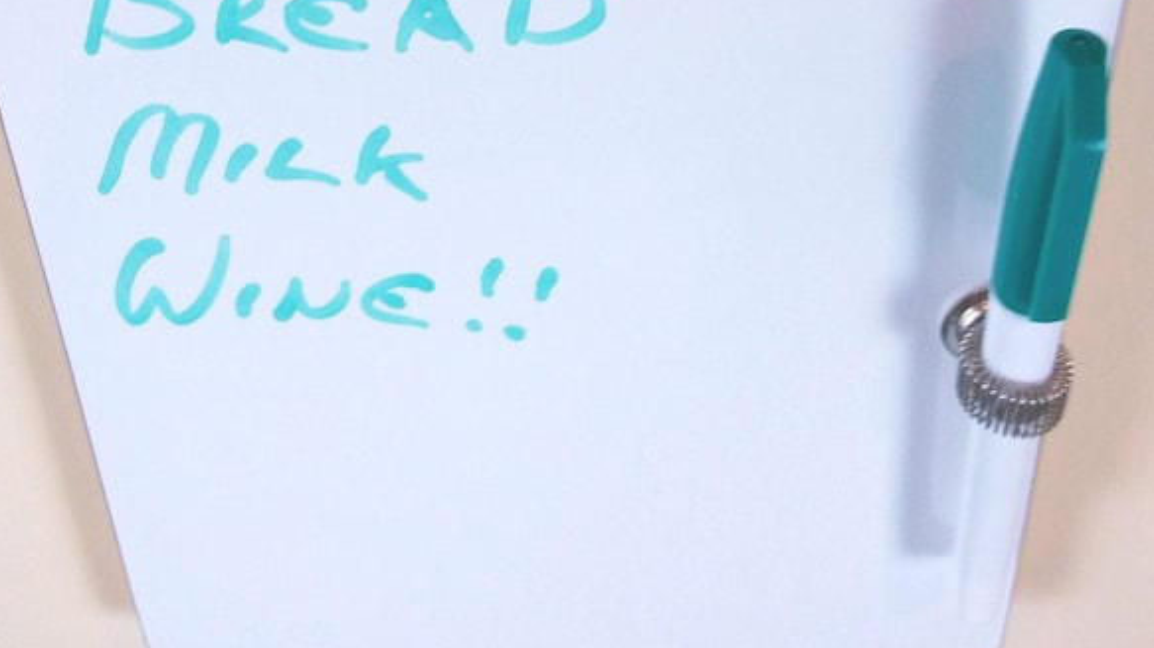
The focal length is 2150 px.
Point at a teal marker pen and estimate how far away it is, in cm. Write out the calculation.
Pixel: (1032, 308)
Endpoints: (976, 617), (1079, 30)
Size in pixels = √((1079 - 976)² + (617 - 30)²) = 596 px
Real size ≈ 11.2 cm
Distance from the camera = focal length · real size / size in pixels = 2150 · 11.2 / 596 = 40.4 cm
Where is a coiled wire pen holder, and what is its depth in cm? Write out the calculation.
Pixel: (994, 389)
Endpoints: (947, 316), (1048, 431)
Size in pixels = √((1048 - 947)² + (431 - 316)²) = 153 px
Real size ≈ 3.0 cm
Distance from the camera = focal length · real size / size in pixels = 2150 · 3.0 / 153 = 42.2 cm
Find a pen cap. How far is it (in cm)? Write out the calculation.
Pixel: (1054, 179)
Endpoints: (1028, 320), (1081, 30)
Size in pixels = √((1081 - 1028)² + (320 - 30)²) = 295 px
Real size ≈ 5.4 cm
Distance from the camera = focal length · real size / size in pixels = 2150 · 5.4 / 295 = 39.4 cm
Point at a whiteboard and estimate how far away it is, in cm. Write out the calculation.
Pixel: (531, 230)
Endpoints: (46, 260), (996, 201)
Size in pixels = √((996 - 46)² + (260 - 201)²) = 952 px
Real size ≈ 18.9 cm
Distance from the camera = focal length · real size / size in pixels = 2150 · 18.9 / 952 = 42.7 cm
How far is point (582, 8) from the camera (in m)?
0.405
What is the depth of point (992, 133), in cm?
41.6
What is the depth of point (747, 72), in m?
0.410
